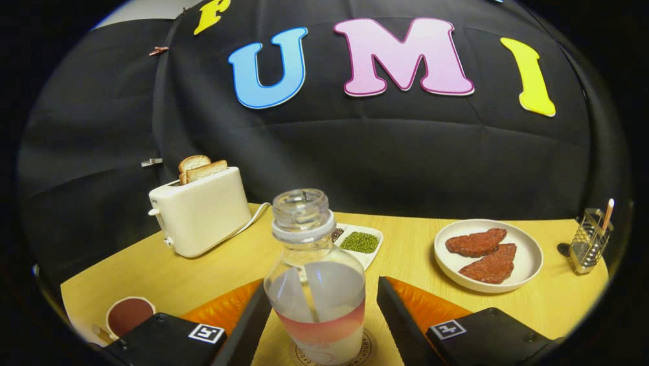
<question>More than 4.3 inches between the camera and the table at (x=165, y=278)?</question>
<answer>Yes.</answer>
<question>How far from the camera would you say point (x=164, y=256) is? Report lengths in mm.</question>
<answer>352 millimeters.</answer>
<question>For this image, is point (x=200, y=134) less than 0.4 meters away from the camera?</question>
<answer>No.</answer>
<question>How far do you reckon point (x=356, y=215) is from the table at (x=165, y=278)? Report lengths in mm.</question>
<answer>454 millimeters.</answer>
